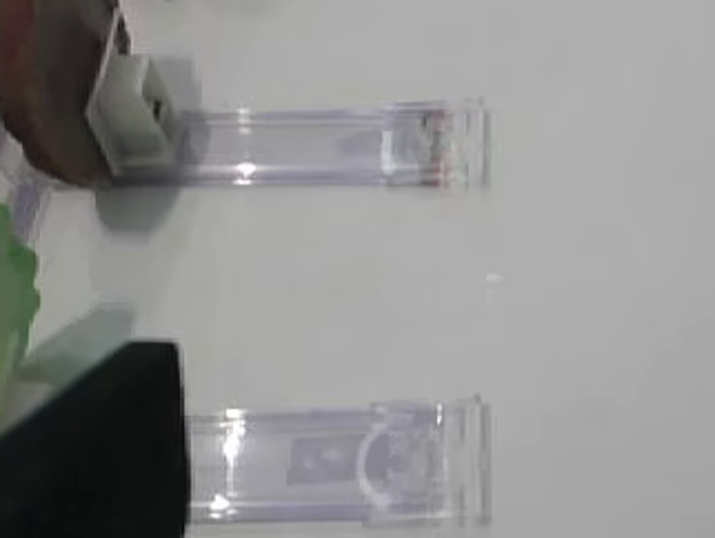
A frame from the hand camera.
Give the depth of point x=196, y=496 relative to the camera.
0.350 m
Distance of point x=631, y=285 from camera < 0.6 m? Answer yes or no.
yes
Can you tell me whether point x=636, y=192 or point x=656, y=525 is closer to the camera?
point x=656, y=525
Roughly how far is point x=636, y=192 from point x=127, y=292 in the actual scene?
0.187 m
Camera distance of point x=389, y=256?
0.390 m
Depth reading at point x=41, y=25?
0.352 m
Depth reading at point x=127, y=292?
0.395 m
Give me the direct distance from point x=389, y=256 to point x=656, y=525.
0.130 m
